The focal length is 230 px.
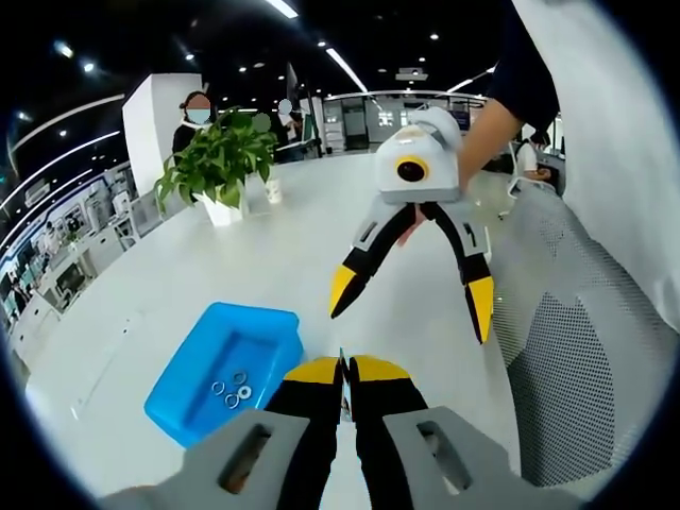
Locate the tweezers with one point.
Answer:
[342, 388]

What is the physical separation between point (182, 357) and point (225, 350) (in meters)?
0.07

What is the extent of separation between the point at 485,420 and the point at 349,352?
16.2cm

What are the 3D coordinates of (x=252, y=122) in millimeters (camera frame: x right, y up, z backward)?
(-261, 377, -516)

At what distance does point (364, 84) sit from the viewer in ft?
14.62

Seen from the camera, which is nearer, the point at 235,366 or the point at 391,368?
the point at 391,368

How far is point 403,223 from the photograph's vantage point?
0.22 metres

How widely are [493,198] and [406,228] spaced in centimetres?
339.8

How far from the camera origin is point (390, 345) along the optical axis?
0.23 metres

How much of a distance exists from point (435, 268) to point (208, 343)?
335mm

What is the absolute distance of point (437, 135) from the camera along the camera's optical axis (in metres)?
0.16

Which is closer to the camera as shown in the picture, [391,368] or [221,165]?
[391,368]

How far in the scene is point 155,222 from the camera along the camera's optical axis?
1.80m

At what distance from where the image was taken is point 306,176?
1.05 metres

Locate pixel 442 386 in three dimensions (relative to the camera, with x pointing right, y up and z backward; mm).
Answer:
(94, -125, -175)

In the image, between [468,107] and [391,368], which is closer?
[391,368]

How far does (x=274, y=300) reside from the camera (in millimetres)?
313

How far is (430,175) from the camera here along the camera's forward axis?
0.17 m
